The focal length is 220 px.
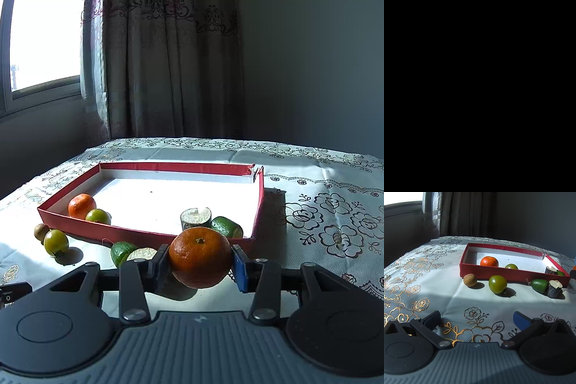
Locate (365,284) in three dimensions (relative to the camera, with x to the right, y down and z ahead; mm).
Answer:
(178, 94, 160)

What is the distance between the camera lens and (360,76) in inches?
30.17

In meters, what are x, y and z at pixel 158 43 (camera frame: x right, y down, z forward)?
(-0.147, -0.629, 0.778)

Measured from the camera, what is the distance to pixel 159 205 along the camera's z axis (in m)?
0.331

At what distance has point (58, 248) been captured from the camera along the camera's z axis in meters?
0.228

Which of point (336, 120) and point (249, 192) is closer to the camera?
point (249, 192)

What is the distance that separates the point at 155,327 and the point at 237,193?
30.4cm

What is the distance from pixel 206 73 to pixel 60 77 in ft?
2.419

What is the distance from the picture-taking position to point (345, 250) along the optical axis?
210 mm

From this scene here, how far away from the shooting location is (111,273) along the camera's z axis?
91 mm

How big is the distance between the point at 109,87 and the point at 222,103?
2.139 ft

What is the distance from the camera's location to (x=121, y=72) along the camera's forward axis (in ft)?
2.385

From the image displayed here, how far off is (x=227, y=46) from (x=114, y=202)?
3.868 ft

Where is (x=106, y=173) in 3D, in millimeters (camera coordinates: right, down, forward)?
(-178, -37, 434)

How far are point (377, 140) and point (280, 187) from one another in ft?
3.195

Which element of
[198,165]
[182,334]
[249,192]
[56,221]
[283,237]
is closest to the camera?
[182,334]

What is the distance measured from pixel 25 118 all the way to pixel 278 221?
0.970 m

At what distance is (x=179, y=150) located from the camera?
0.568 metres

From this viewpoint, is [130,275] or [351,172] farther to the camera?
[351,172]

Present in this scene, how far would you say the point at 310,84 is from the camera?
0.967 meters

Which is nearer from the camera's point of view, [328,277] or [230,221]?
[328,277]

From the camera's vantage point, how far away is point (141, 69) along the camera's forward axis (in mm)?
749

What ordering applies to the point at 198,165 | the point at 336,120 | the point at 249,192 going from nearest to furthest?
the point at 249,192, the point at 198,165, the point at 336,120
